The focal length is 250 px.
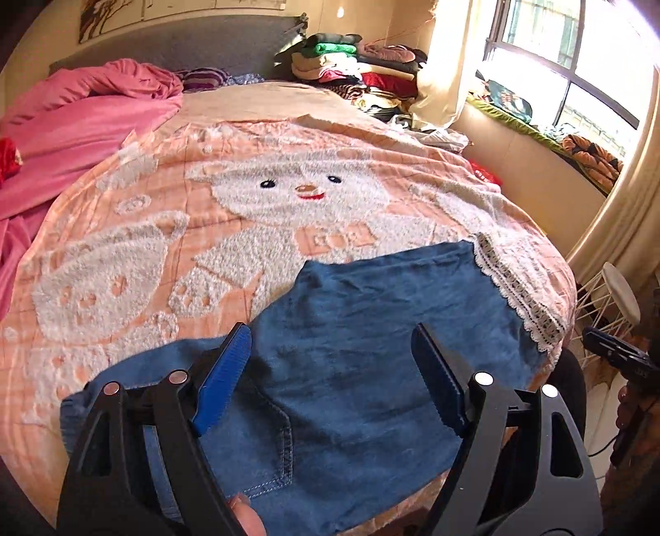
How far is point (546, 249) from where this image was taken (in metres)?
0.404

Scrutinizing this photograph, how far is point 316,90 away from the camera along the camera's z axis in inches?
48.02

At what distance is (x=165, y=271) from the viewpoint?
0.775ft

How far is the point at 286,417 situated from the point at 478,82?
2.391 metres

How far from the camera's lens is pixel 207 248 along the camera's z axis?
0.267 meters

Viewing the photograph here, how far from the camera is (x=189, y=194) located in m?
0.334

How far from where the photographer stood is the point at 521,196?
1319 millimetres

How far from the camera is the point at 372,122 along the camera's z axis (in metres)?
0.826

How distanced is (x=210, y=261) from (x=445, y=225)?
33.5 centimetres

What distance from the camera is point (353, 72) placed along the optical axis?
4.541 ft

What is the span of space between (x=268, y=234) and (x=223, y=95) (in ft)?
3.835

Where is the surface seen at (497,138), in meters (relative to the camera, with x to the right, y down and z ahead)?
(1.193, -0.882, 1.348)

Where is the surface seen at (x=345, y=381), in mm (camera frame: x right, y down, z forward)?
(13, 93, 184)

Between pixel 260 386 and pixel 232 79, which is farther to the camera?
pixel 232 79

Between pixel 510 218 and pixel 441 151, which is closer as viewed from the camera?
pixel 510 218

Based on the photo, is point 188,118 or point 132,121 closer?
point 132,121

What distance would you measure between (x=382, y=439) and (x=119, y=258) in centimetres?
33.4

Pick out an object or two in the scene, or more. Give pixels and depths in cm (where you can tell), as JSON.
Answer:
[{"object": "white lace hem", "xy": [520, 297]}, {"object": "pink duvet", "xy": [83, 124]}, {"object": "peach bear blanket", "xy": [165, 231], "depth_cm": 26.9}, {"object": "white wire stool", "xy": [611, 305]}]
